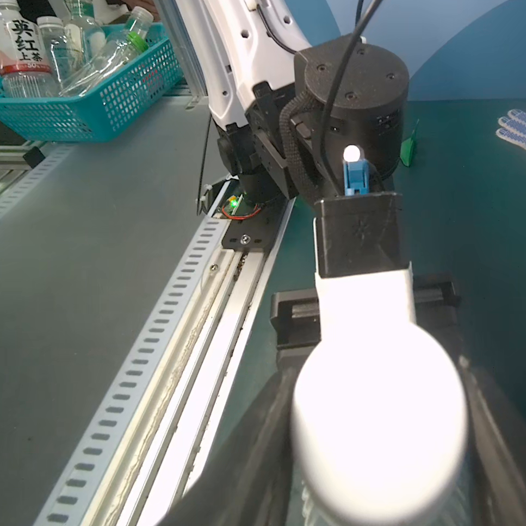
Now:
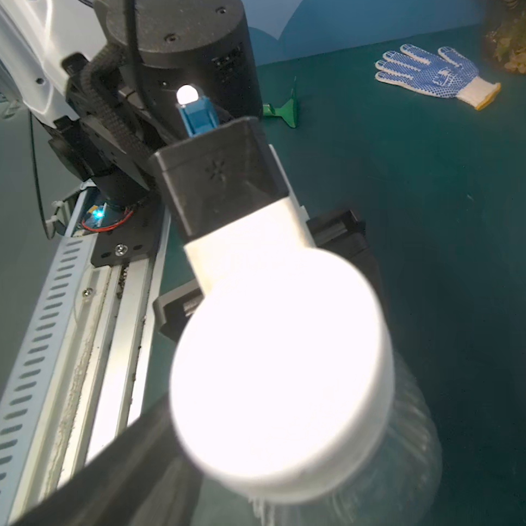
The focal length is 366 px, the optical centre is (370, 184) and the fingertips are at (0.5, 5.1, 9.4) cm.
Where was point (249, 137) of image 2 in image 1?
[391, 209]
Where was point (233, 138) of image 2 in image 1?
[379, 206]
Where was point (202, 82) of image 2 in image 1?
[361, 132]
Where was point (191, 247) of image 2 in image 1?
[323, 283]
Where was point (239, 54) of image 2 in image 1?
[396, 115]
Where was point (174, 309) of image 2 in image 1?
[285, 308]
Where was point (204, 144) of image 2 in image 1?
[357, 205]
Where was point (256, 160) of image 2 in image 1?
[391, 230]
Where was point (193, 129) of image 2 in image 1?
[349, 183]
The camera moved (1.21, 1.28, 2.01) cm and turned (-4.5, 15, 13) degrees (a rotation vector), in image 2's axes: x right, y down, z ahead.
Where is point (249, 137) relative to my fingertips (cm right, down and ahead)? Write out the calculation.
Match in image 1: (391, 209)
Lens distortion: small
Without the rotation = (391, 209) rotated by (4.5, -15, -13) degrees = (297, 186)
Parallax in y = 186 − 137 = 49 px
Pixels from centre = 186 − 184 = 2 px
Depth = (focal length × move down − pixels from centre × move ahead) / parallax = (366 × 1.28 − 2 × 2.01) / 49 = (468.48 − 4.02) / 49 = 464.46 / 49 = 9.5 cm
Right of the camera = (x − centre x) × depth / focal length = (249 − 370) × 9.5 / 366 = -3.1 cm
Down from the camera = (y − centre y) × depth / focal length = (137 − 184) × 9.5 / 366 = -1.2 cm
Offset = (right, down, depth) − fingertips = (-3.1, -1.2, 9.5) − (0.5, 5.1, 9.4) = (-3.6, -6.3, 0.1) cm
Is that point where the fingertips would close? no
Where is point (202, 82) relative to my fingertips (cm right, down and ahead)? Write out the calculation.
Match in image 1: (361, 132)
Lens distortion: small
Without the rotation = (361, 132) rotated by (4.5, -15, -13) degrees = (246, 114)
Parallax in x = 246 − 202 = 44 px
Pixels from centre = 246 − 370 = -124 px
Depth = (focal length × move right − pixels from centre × move ahead) / parallax = (366 × 1.21 − (-124) × 2.01) / 44 = (442.86 − (-249.24)) / 44 = 692.1 / 44 = 15.7 cm
Right of the camera ≈ -7.3 cm
Down from the camera ≈ -4.1 cm
Offset = (right, down, depth) − fingertips = (-7.3, -4.1, 15.7) − (0.5, 5.1, 9.4) = (-7.8, -9.2, 6.3) cm
Is that point where the fingertips would close? no
